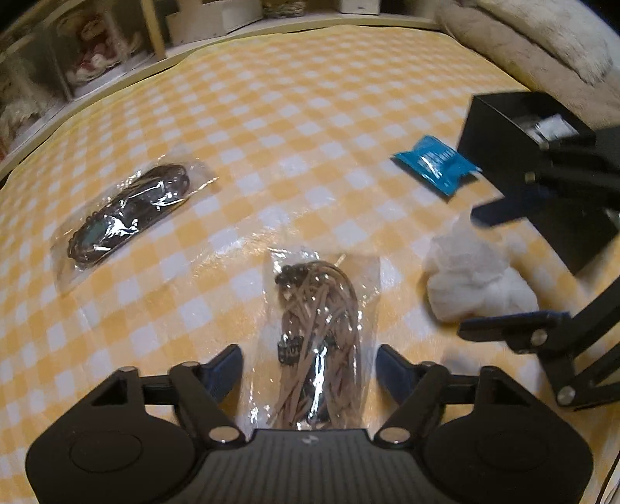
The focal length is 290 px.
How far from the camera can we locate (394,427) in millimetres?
63

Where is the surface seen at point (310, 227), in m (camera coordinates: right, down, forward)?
(0.002, -0.039, 0.203)

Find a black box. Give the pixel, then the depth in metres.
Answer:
(500, 132), 0.187 metres

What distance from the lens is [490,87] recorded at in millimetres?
326

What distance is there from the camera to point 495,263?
14.7cm

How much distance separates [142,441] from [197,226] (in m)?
0.174

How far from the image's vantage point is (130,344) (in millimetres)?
160

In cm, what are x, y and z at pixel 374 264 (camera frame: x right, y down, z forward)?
(4.4, -1.2, 19.0)

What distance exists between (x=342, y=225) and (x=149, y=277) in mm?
143

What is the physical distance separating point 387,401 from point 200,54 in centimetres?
53.3

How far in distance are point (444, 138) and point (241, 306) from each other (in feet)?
0.856

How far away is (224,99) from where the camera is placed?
28.3 cm

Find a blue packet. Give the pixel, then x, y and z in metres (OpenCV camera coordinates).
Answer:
(436, 163), at (0.113, -0.105, 0.222)

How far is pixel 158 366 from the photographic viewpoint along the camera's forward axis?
15.5cm

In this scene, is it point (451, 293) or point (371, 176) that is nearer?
point (451, 293)

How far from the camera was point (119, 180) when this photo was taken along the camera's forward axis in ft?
0.726

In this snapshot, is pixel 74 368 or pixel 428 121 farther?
pixel 428 121

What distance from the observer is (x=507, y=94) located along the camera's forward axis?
8.18 inches

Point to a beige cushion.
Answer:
(543, 43)

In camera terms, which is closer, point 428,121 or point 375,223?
point 375,223

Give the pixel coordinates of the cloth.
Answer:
(310, 97)
